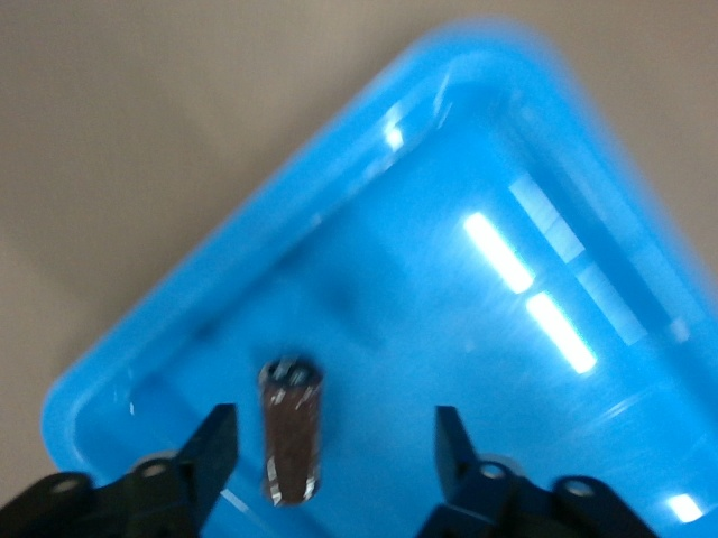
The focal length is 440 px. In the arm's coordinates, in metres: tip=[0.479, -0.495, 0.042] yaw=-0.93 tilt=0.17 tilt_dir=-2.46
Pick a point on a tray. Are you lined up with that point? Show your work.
Tray: pixel (449, 303)
Spot straight below the gripper: (340, 382)
Gap right in the picture ≈ 0.051 m
Gap up in the picture ≈ 0.040 m
Picture right, in the arm's axes = (cos(yaw), sin(yaw)) = (cos(-0.93), sin(-0.93)) = (0.598, -0.802)
Picture up, in the arm's axes = (-sin(yaw), cos(yaw)) = (0.802, 0.598)
Move = gap right · picture right + gap up · picture up = 0.051 · (0.598, -0.802) + 0.040 · (0.802, 0.598) = (0.063, -0.017) m
Goal = tip + move = (0.479, -0.495) + (0.063, -0.017) = (0.542, -0.512) m
Length of the move = √(0.063² + (-0.017)²) = 0.065 m
Lined up (within 0.02 m)? 0.065 ≥ 0.02, so no
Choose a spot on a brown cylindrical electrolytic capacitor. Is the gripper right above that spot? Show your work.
Brown cylindrical electrolytic capacitor: pixel (292, 432)
Spot straight below the gripper: (340, 382)
Gap right in the picture ≈ -0.019 m
Gap up in the picture ≈ -0.009 m
Picture right, in the arm's axes = (cos(yaw), sin(yaw)) = (cos(-0.93), sin(-0.93)) = (0.598, -0.802)
Picture up, in the arm's axes = (-sin(yaw), cos(yaw)) = (0.802, 0.598)
Move = gap right · picture right + gap up · picture up = -0.019 · (0.598, -0.802) + (-0.009) · (0.802, 0.598) = (-0.019, 0.010) m
Goal = tip + move = (0.479, -0.495) + (-0.019, 0.010) = (0.460, -0.485) m
Length of the move = √((-0.019)² + 0.010²) = 0.021 m
Lined up (within 0.02 m)? 0.021 ≥ 0.02, so no
